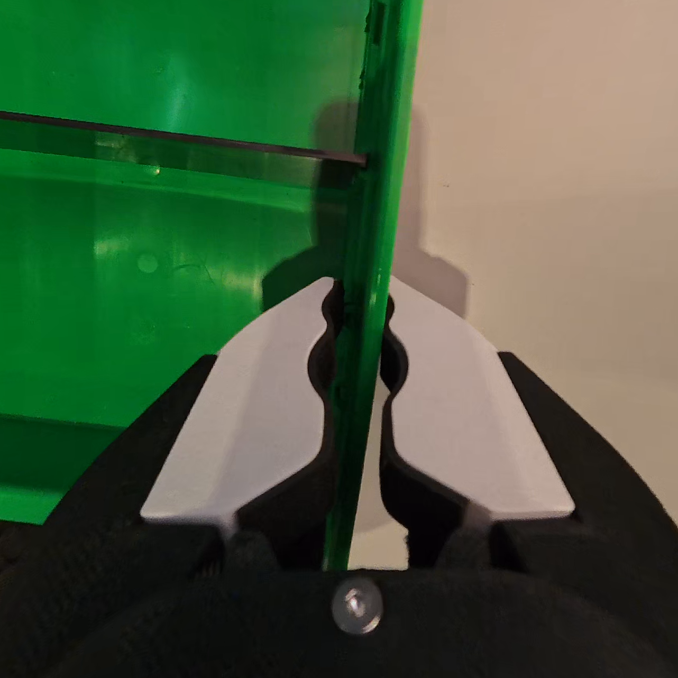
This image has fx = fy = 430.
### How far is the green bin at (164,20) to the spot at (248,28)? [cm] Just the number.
3.6

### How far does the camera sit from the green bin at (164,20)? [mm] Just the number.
176

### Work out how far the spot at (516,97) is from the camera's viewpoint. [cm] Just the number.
17.8

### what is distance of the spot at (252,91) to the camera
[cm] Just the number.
18.0

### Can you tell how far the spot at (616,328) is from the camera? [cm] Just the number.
19.8

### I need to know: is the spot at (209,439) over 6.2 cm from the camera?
yes

